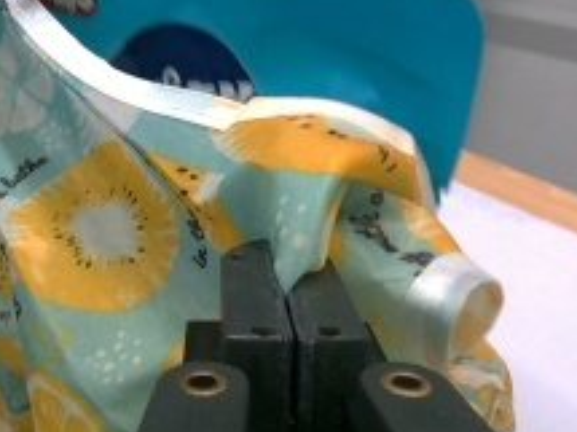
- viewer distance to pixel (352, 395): 2.9 in
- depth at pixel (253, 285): 3.7 in
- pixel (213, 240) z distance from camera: 5.1 in
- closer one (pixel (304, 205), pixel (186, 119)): pixel (304, 205)
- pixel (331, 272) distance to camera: 4.1 in
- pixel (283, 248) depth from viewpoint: 4.1 in
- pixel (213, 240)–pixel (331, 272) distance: 1.4 in
